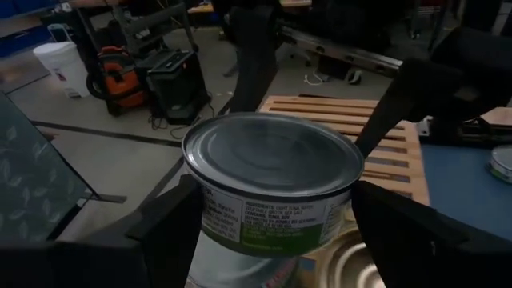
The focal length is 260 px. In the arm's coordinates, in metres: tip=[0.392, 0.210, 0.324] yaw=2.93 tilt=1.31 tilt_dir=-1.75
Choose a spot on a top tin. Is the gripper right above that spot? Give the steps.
Top tin: pixel (269, 154)
Where the gripper would land: (281, 191)
Offset right in the image ~ -0.003 m
Offset up in the image ~ 0.012 m
Image right, in the arm's axes = (cos(yaw), sin(yaw)) = (cos(2.93), sin(2.93)) = (-0.978, 0.210)
Image up, in the arm's axes = (-sin(yaw), cos(yaw)) = (-0.210, -0.978)
Move = offset right * image right + offset up * image up = -0.003 * (-0.978, 0.210) + 0.012 * (-0.210, -0.978) = (0.000, -0.012) m
New position = tip + move = (0.392, 0.210) + (0.000, -0.012) = (0.392, 0.198) m
Distance to move = sqrt(0.000**2 + (-0.012)**2) = 0.012 m
Lined up (within 0.02 m)? 0.012 < 0.02, so yes
